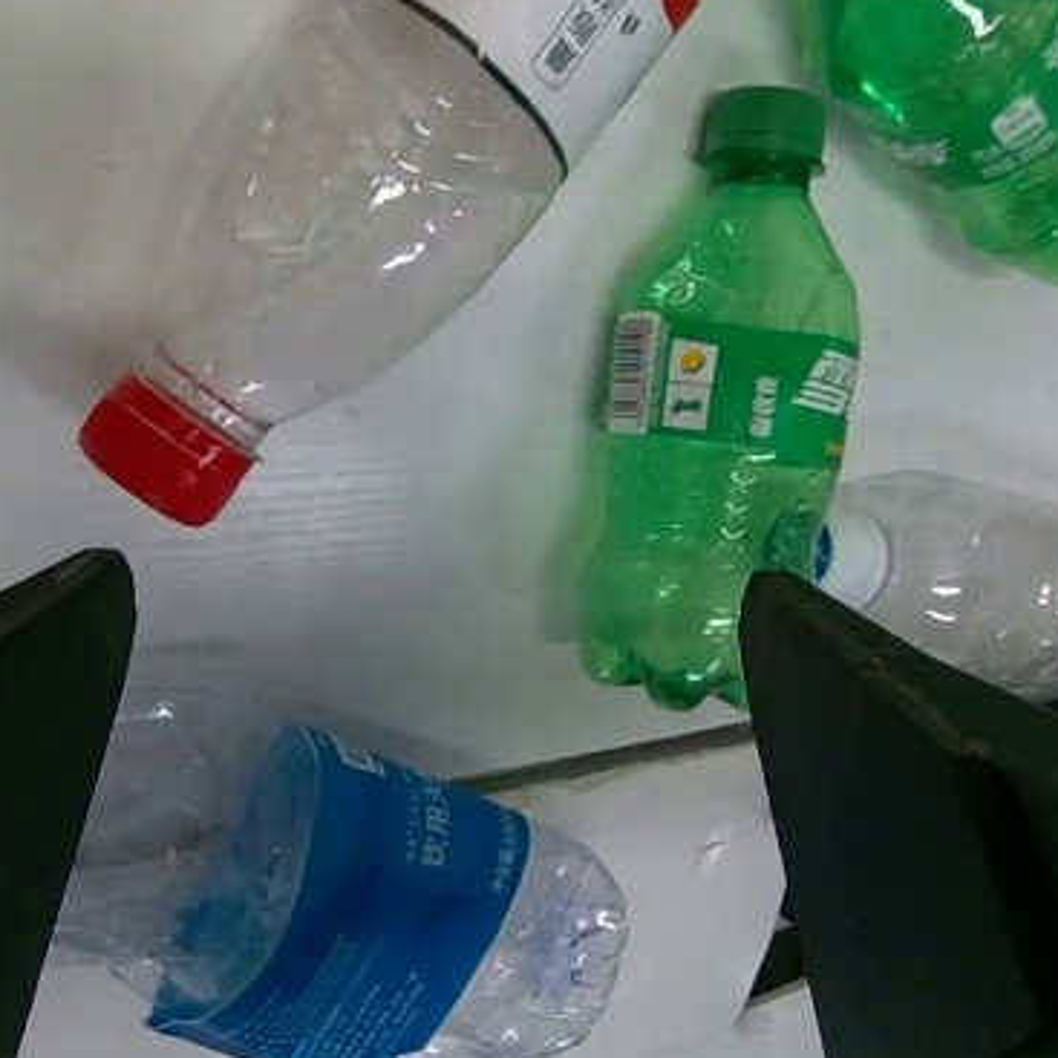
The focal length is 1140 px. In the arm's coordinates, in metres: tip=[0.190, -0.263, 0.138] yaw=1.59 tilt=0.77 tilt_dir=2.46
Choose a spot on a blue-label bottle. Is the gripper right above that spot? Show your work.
Blue-label bottle: pixel (376, 912)
Going straight down, the gripper lands at: (215, 427)
Error right in the picture ≈ 0.026 m
Error up in the picture ≈ -0.119 m
Picture right, in the arm's axes = (cos(yaw), sin(yaw)) = (cos(1.59), sin(1.59)) = (-0.019, 1.000)
Picture up, in the arm's axes = (-sin(yaw), cos(yaw)) = (-1.000, -0.019)
Move = error right * picture right + error up * picture up = 0.026 * (-0.019, 1.000) + (-0.119) * (-1.000, -0.019) = (0.119, 0.028) m
New position = tip + move = (0.190, -0.263) + (0.119, 0.028) = (0.309, -0.235) m
Length of the move = sqrt(0.119^2 + 0.028^2) = 0.122 m
Lined up (within 0.02 m)? 0.122 >= 0.02, so no
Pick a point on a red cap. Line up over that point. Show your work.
Red cap: pixel (168, 448)
Going straight down, the gripper lands at: (215, 427)
Error right in the picture ≈ -0.010 m
Error up in the picture ≈ -0.003 m
Picture right, in the arm's axes = (cos(yaw), sin(yaw)) = (cos(1.59), sin(1.59)) = (-0.019, 1.000)
Picture up, in the arm's axes = (-sin(yaw), cos(yaw)) = (-1.000, -0.019)
Move = error right * picture right + error up * picture up = -0.010 * (-0.019, 1.000) + (-0.003) * (-1.000, -0.019) = (0.003, -0.010) m
New position = tip + move = (0.190, -0.263) + (0.003, -0.010) = (0.193, -0.273) m
Length of the move = sqrt(0.003^2 + (-0.010)^2) = 0.010 m
Lined up before moving (within 0.02 m)? 0.010 < 0.02, so yes
